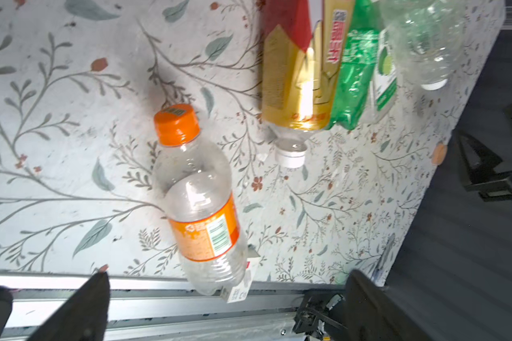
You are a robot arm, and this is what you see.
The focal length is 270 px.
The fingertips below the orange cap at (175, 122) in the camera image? yes
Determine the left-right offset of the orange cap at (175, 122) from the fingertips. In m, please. left: 0.032 meters
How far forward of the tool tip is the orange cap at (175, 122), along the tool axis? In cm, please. 10.6 centimeters
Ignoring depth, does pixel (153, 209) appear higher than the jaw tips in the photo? yes
